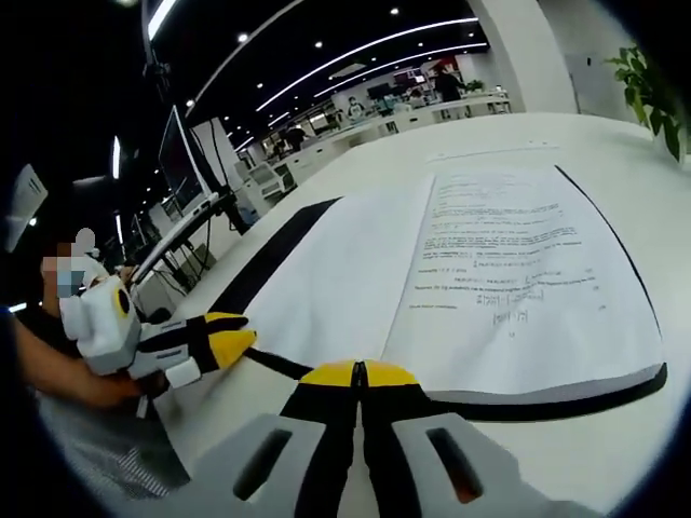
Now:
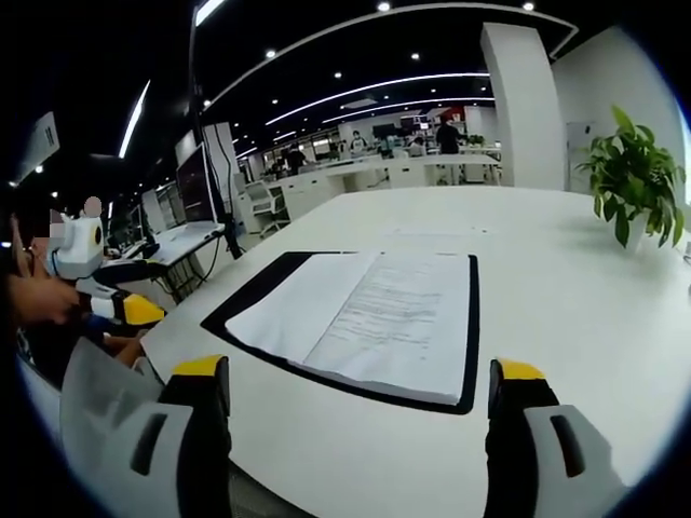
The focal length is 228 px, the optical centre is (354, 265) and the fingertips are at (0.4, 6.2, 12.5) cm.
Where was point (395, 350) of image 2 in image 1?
[555, 304]
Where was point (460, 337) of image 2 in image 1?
[625, 260]
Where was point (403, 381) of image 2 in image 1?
[604, 365]
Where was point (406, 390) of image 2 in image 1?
[614, 380]
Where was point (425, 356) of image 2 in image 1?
[605, 303]
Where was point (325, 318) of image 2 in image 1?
[397, 276]
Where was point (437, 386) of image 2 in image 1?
[647, 357]
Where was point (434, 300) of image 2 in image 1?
[557, 213]
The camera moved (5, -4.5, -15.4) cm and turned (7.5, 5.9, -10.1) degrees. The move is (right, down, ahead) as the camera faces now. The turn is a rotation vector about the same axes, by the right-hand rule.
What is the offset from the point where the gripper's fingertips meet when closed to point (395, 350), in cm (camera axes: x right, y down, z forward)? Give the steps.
Same point in image 1: (555, 304)
Lens distortion: too large to triangulate
Depth by eye ≈ 24.7 cm
Right of the camera ≈ 4.7 cm
Down from the camera ≈ 9.8 cm
Offset = (right, down, depth) - fingertips = (4.7, 9.8, 24.7) - (0.4, 6.2, 12.5) = (4.3, 3.6, 12.2) cm
Between the fingers? no
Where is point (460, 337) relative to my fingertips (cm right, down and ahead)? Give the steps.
Same point in image 1: (625, 260)
Lens distortion: too large to triangulate
Depth by eye ≈ 23.9 cm
Right of the camera ≈ 12.4 cm
Down from the camera ≈ 8.5 cm
Offset = (right, down, depth) - fingertips = (12.4, 8.5, 23.9) - (0.4, 6.2, 12.5) = (12.0, 2.3, 11.4) cm
Between the fingers? no
